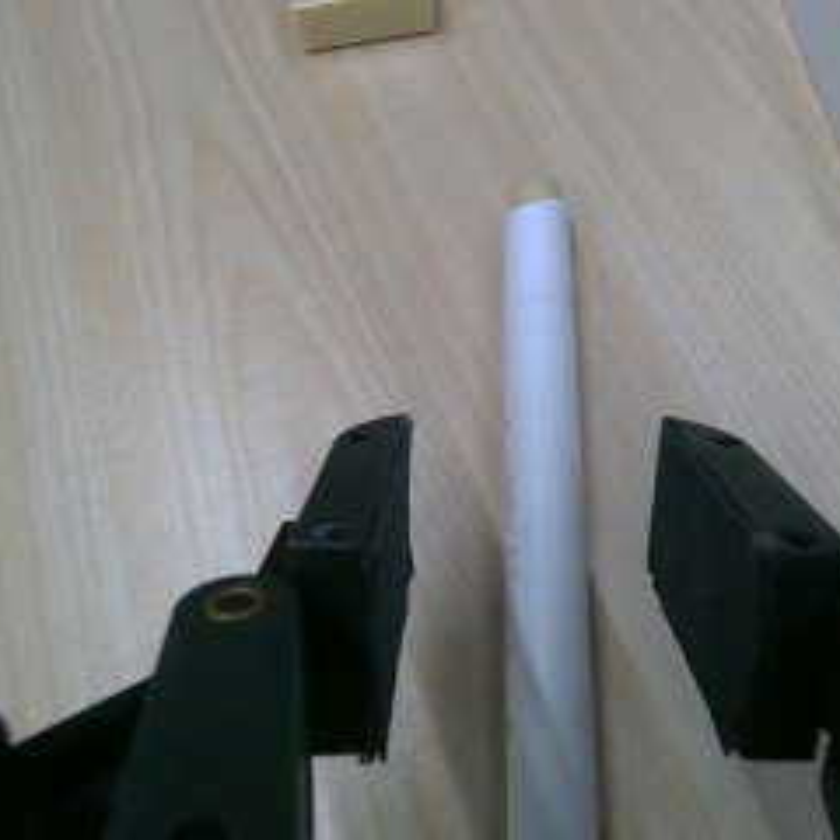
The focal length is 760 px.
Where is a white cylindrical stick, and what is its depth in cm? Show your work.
Position in the image: (547, 684)
Edges: (513, 509), (583, 509)
Size in the image = 583 - 513 = 70 px
True size ≈ 1.1 cm
Distance = focal length * true size / size in the image = 760 * 1.1 / 70 = 11.9 cm
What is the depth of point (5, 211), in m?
0.166
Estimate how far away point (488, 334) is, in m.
0.146
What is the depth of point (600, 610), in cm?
12.3
